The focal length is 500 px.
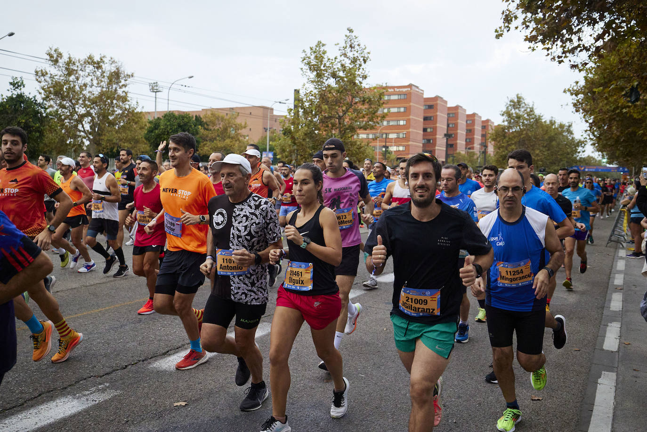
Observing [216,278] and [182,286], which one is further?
[182,286]

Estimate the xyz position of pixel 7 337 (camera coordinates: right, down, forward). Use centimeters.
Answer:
(-154, 59, 245)

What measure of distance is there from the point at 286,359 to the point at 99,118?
36.5 m

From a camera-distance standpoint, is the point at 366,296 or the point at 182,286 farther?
the point at 366,296

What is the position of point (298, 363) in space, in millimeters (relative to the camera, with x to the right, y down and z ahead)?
(-254, 1482, 5059)

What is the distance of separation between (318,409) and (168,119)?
58067 millimetres

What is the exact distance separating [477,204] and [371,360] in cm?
350

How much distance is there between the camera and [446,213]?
10.5 ft

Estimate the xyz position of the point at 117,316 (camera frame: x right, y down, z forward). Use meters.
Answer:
(-2.63, 1.28, 6.43)

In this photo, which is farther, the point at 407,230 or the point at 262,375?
the point at 262,375

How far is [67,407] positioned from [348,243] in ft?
9.84

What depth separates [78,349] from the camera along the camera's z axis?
5223 mm

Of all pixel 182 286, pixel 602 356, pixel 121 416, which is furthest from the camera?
pixel 602 356

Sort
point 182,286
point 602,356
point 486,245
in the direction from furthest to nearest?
1. point 602,356
2. point 182,286
3. point 486,245

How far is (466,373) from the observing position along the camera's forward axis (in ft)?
16.3

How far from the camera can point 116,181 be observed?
8898 millimetres

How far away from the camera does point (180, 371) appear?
473 cm

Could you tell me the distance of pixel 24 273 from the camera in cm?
232

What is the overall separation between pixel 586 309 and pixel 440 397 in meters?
4.74

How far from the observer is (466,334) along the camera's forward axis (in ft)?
19.7

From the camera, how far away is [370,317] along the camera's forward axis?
6809mm

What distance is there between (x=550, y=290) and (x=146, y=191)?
5376mm

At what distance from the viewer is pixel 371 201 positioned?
602 centimetres
